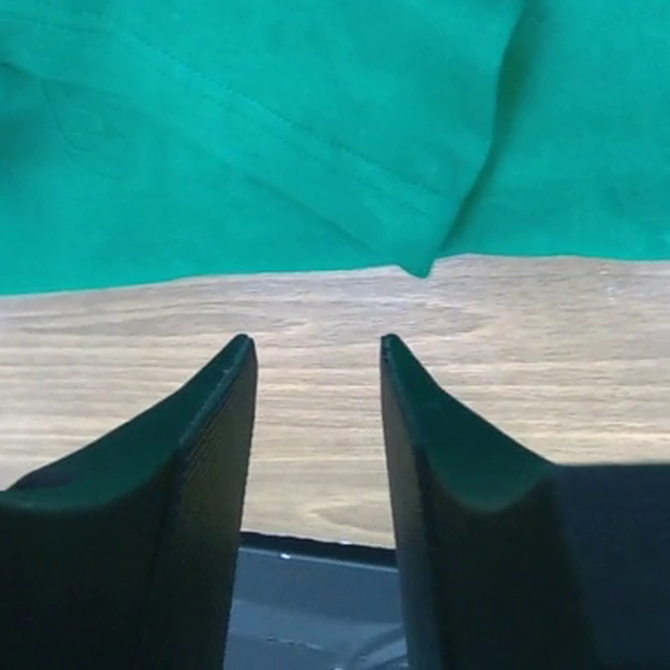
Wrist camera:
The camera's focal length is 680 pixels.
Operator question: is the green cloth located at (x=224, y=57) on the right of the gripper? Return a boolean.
False

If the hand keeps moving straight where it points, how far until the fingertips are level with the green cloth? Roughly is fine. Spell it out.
Nine centimetres.

